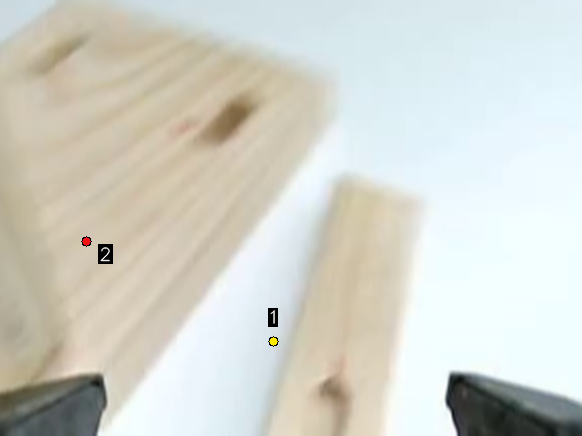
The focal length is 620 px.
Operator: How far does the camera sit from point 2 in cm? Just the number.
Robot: 21.7
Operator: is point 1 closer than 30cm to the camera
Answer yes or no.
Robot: Yes
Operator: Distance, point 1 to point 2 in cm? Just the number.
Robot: 7.5
